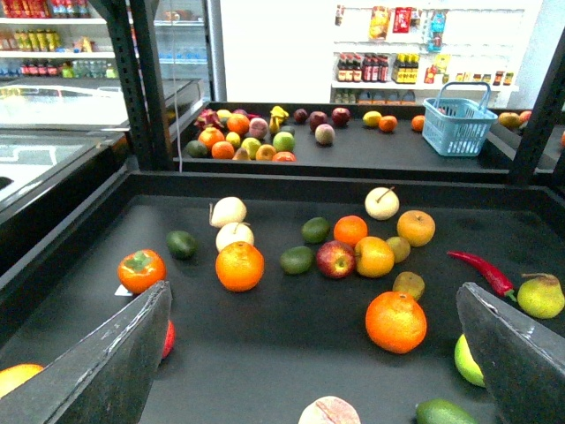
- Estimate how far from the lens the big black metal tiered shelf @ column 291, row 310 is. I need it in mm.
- 683mm or so.
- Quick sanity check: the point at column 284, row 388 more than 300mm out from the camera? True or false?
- True
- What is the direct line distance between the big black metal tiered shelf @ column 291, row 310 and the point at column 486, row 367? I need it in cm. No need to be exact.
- roughly 61cm
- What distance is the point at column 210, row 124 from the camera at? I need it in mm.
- Somewhere near 1594mm.
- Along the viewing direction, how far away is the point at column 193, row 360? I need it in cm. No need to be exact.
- It's about 59cm away.
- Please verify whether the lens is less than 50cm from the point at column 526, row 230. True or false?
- False
